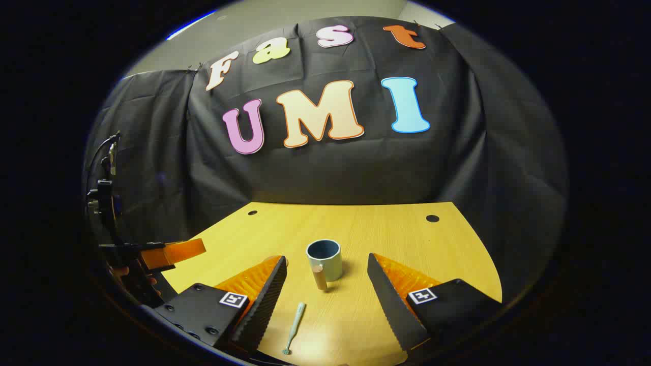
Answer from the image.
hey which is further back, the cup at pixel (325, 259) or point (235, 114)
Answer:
point (235, 114)
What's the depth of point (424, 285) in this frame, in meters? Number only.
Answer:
0.076
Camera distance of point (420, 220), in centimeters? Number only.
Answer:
50.7
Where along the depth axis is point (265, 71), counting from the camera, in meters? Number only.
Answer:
0.646
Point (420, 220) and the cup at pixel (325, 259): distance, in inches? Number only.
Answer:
15.6
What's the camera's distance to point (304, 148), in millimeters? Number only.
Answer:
746
